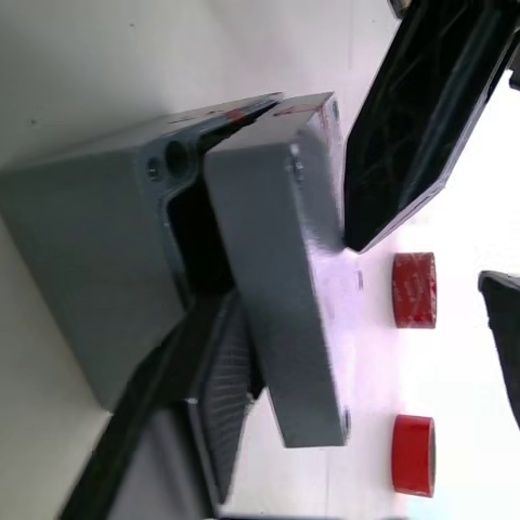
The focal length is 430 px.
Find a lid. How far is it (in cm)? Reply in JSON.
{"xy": [450, 53], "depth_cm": 9.5}
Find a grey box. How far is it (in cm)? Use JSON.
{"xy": [274, 176], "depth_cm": 7.4}
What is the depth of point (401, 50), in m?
0.100
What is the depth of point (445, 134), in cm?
9.7
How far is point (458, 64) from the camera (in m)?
0.094
